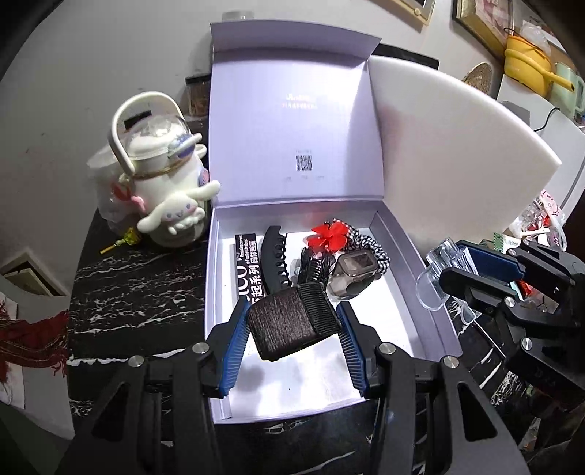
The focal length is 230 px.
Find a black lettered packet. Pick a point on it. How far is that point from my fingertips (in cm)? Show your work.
Where the fingertips would meet: at (291, 305), depth ≈ 13.1 cm
Black lettered packet: at (248, 270), depth ≈ 23.7 cm
Forward = object depth − fingertip depth = 23.7 − 13.1 = 10.6 cm
Right of the fingertips ≈ -4.5 cm
Down from the fingertips ≈ -1.0 cm
Total distance = √(forward² + right² + down²) = √(10.6² + (-4.5)² + (-1.0)²) = 11.6 cm
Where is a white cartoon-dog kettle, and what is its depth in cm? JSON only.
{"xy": [164, 175], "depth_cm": 19.1}
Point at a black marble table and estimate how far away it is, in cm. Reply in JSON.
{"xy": [139, 292], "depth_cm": 22.8}
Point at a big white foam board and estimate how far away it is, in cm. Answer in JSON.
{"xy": [456, 156], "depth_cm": 19.3}
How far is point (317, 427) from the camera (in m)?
0.16
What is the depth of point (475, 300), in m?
0.09
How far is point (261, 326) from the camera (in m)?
0.09
